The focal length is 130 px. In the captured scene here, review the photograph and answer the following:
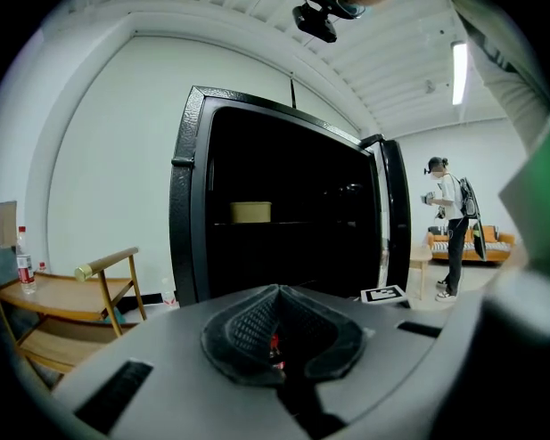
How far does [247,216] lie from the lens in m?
0.29

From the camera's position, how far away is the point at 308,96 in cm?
130.0

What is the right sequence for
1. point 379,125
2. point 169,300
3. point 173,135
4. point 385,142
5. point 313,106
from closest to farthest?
point 385,142 < point 169,300 < point 173,135 < point 313,106 < point 379,125

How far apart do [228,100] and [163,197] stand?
2.354 feet

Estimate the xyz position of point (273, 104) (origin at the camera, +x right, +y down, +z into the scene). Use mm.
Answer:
(-3, -163, 155)

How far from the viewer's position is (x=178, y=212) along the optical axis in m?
0.11

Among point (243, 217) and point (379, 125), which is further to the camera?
point (379, 125)

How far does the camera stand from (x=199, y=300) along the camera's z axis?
0.12m

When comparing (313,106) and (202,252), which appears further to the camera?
(313,106)

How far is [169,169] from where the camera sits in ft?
2.02

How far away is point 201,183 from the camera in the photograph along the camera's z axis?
0.403 ft

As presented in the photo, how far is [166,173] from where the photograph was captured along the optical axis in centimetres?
60.5

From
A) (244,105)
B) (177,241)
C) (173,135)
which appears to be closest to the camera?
(177,241)

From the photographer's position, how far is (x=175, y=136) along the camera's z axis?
61.4 centimetres

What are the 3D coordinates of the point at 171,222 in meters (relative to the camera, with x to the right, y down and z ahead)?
(-0.099, 0.002, 0.111)

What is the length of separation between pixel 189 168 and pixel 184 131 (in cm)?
4.5

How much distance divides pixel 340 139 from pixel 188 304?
13.08 inches

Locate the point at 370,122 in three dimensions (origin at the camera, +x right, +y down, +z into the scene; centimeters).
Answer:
(187.5, -193.9, 195.7)

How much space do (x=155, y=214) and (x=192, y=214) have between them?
2.345 ft

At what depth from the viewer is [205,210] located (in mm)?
127

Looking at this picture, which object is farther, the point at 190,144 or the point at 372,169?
the point at 372,169

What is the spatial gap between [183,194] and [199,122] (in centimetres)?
8.3

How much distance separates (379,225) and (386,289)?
0.14 meters
